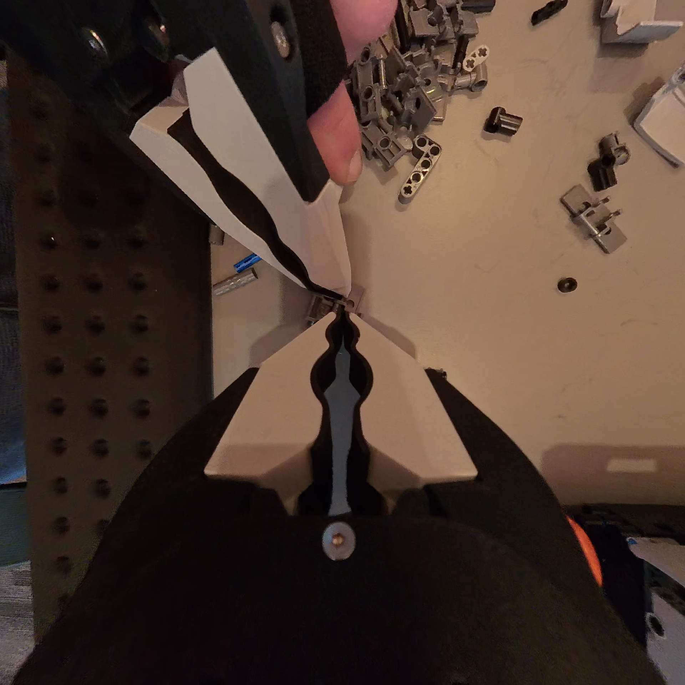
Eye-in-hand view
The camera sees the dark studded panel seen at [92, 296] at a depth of 14.7 centimeters.
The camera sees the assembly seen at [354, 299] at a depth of 16.0 centimeters.
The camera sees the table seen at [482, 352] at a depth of 15.8 centimeters.
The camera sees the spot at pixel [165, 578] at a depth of 4.5 centimeters.
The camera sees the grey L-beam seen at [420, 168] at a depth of 14.8 centimeters.
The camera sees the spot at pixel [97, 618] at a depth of 4.3 centimeters.
